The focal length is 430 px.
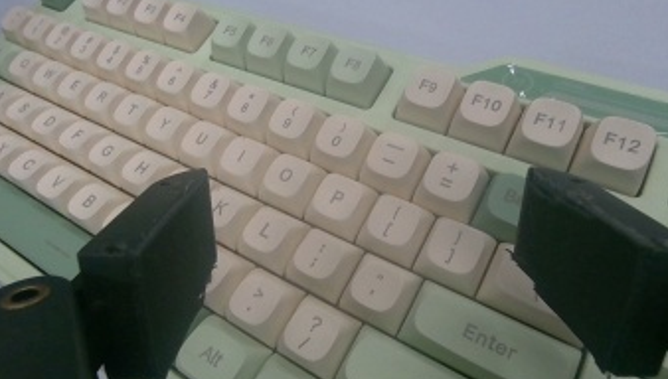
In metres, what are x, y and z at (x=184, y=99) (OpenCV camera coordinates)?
(-0.057, -0.034, 0.165)

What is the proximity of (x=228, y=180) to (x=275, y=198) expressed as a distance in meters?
0.021

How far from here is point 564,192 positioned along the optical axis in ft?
0.263

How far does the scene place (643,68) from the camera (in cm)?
17.5

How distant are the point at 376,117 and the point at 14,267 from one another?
5.41 inches

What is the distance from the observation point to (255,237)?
0.130 meters

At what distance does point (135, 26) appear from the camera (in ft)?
0.634

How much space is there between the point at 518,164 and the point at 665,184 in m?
0.037

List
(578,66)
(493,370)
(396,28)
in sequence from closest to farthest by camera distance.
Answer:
(493,370) → (578,66) → (396,28)

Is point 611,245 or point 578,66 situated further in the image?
point 578,66

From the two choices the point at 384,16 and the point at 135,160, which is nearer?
the point at 135,160

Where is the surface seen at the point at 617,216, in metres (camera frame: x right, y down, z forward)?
(0.048, 0.004, 0.071)

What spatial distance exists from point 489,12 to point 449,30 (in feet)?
0.071

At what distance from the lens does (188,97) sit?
0.166 metres

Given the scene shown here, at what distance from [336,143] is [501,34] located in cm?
11.3

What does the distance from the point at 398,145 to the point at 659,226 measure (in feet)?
0.242

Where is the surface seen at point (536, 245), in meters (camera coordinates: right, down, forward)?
(0.041, 0.011, 0.086)

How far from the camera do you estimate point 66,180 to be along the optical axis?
0.516 feet

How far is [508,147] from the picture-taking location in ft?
0.425

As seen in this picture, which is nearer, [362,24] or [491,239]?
[491,239]

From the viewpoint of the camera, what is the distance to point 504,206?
117 mm

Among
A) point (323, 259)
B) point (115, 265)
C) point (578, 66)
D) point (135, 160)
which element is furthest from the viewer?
point (578, 66)

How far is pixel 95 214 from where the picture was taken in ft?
0.480
